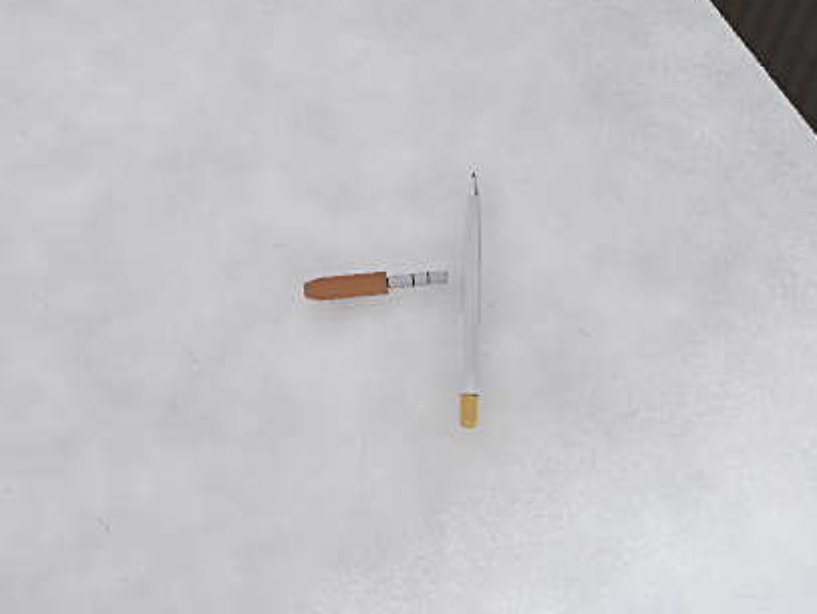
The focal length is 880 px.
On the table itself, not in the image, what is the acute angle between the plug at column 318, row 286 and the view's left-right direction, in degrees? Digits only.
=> 4
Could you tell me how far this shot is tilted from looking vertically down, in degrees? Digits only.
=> 27
